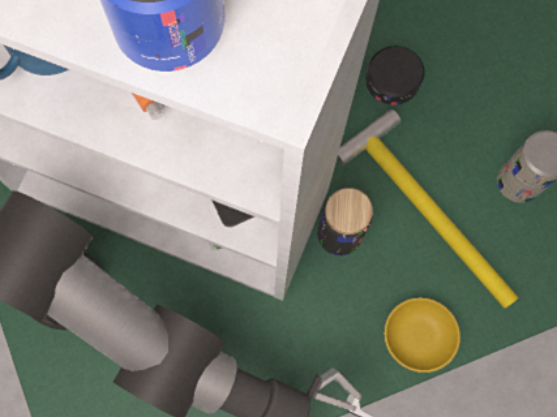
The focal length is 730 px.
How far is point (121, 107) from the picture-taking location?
70.6 cm

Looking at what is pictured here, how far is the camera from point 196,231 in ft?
2.866

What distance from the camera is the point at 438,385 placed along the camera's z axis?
1.804 metres

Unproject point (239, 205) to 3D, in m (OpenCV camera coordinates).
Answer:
(-0.037, -0.003, 0.679)

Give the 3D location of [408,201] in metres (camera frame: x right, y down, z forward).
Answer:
(0.193, -0.010, 1.109)

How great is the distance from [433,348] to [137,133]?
1.849 feet

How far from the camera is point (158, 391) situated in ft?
2.552

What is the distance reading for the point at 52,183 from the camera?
3.589ft

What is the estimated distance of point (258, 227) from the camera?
876 mm

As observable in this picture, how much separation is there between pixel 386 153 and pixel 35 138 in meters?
0.505

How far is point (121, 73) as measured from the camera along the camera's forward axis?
0.500 meters

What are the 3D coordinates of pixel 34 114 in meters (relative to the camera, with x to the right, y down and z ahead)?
(-0.238, -0.092, 0.702)

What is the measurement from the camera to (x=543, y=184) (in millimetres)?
1026

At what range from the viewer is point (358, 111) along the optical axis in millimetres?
1150
